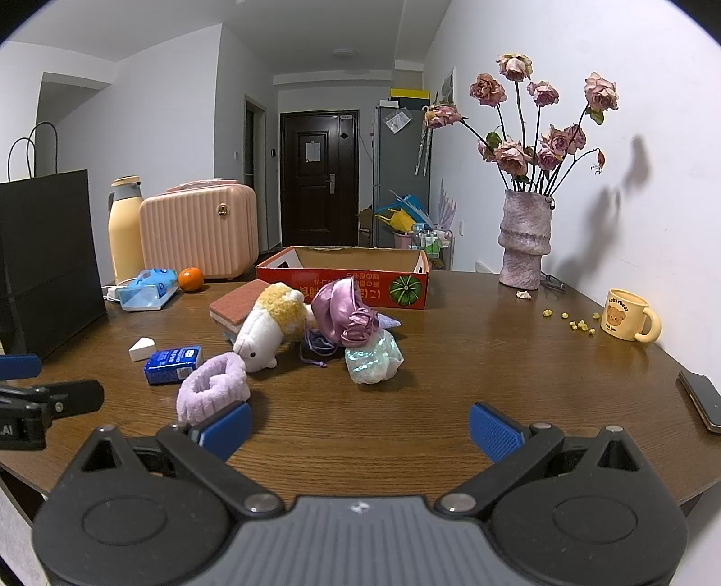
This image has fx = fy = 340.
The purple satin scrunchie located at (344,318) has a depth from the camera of 15.1 inches.
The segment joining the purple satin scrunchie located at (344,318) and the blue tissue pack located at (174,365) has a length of 8.7 inches.
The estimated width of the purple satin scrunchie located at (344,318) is 2.3 inches.
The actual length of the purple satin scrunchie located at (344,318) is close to 3.3 inches.
